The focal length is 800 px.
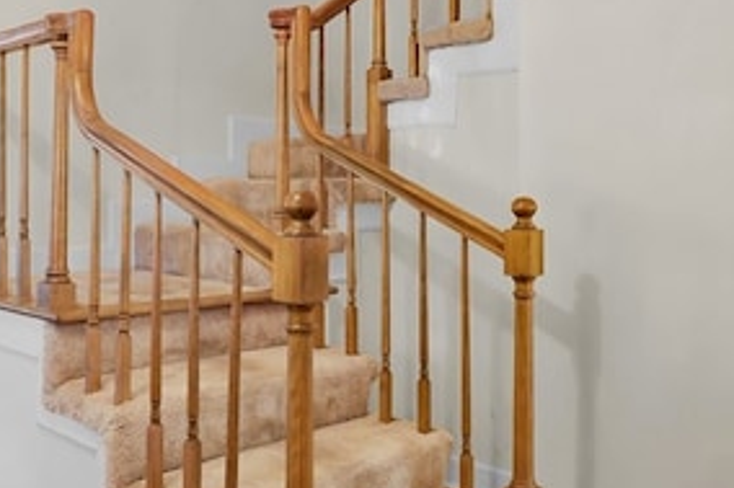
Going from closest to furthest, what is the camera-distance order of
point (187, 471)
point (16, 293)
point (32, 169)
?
point (187, 471) < point (16, 293) < point (32, 169)

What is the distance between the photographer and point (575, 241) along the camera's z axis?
8.17ft

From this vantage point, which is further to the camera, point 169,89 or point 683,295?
point 169,89

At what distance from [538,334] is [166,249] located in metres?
1.57

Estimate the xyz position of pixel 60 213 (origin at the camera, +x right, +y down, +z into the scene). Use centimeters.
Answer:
(-90, -9, 231)

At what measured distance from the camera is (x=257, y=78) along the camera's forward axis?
4033 mm

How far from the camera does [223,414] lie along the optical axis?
222cm

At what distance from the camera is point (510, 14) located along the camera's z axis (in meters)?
2.68

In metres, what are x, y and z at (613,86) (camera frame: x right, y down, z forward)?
(0.74, -0.48, 2.38)

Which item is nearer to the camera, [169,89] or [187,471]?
[187,471]

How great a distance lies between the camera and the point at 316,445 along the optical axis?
2.26 meters

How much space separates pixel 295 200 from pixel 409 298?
165cm

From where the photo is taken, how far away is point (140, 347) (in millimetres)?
2484

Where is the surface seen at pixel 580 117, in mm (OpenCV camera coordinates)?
(654, -394, 2451)

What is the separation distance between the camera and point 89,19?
2281 millimetres

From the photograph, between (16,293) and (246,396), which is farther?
(16,293)

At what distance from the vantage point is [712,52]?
2183 millimetres

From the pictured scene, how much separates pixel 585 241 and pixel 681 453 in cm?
66

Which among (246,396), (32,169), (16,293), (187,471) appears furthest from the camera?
(32,169)

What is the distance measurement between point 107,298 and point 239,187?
0.94 m

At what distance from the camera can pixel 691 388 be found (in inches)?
89.7

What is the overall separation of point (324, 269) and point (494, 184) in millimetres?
1400

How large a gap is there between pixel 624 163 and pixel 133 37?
7.42 ft
